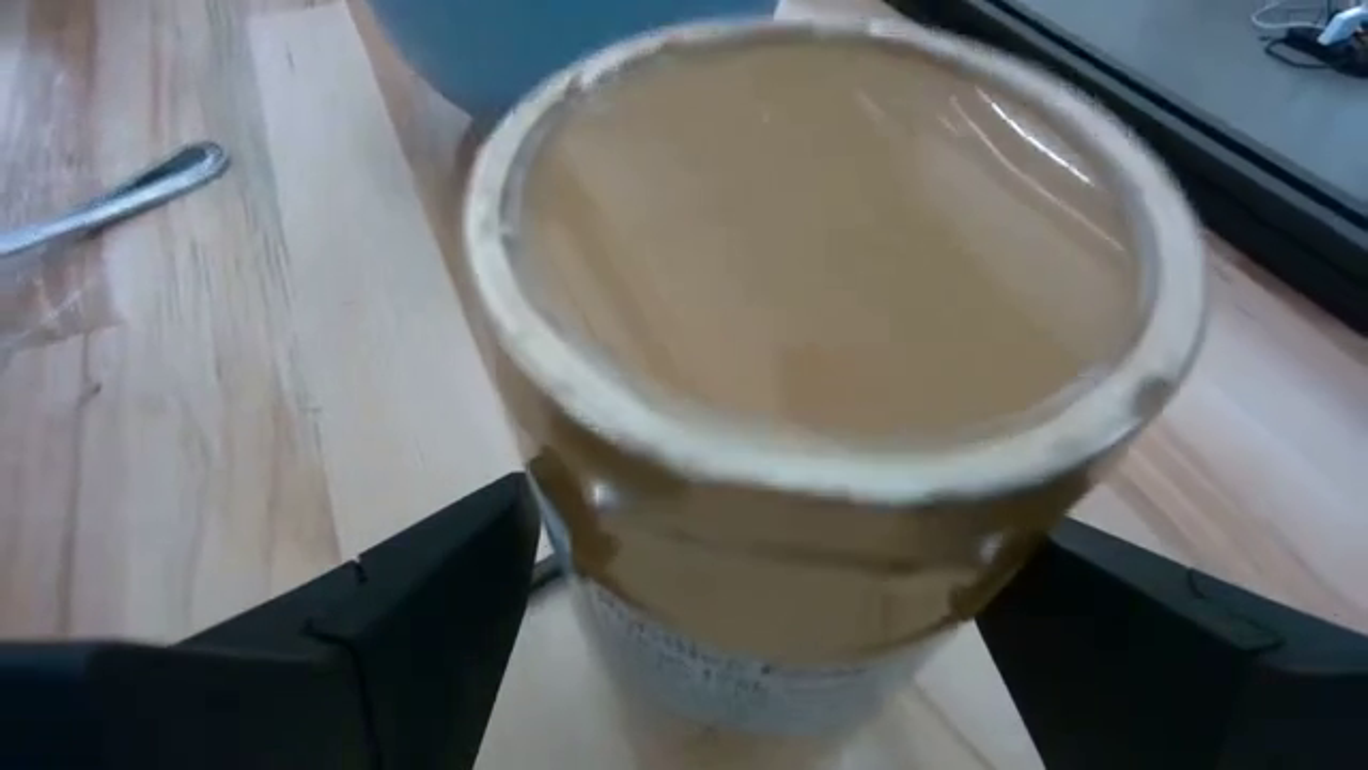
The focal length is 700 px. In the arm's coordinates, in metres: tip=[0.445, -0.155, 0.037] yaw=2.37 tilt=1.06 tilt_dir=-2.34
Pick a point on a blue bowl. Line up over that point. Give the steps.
Blue bowl: at (482, 45)
Where the gripper would land: (737, 623)
Gap right in the image ~ -0.067 m
Gap up in the image ~ 0.137 m
Image right, in the arm's axes = (cos(yaw), sin(yaw)) = (cos(2.37), sin(2.37)) = (-0.717, 0.697)
Image up, in the arm's axes = (-sin(yaw), cos(yaw)) = (-0.697, -0.717)
Move = gap right * image right + gap up * image up = -0.067 * (-0.717, 0.697) + 0.137 * (-0.697, -0.717) = (-0.047, -0.145) m
New position = tip + move = (0.445, -0.155) + (-0.047, -0.145) = (0.398, -0.300) m
Distance to move = sqrt((-0.047)**2 + (-0.145)**2) = 0.152 m
Lined up already (within 0.02 m)? 0.152 >= 0.02, so no
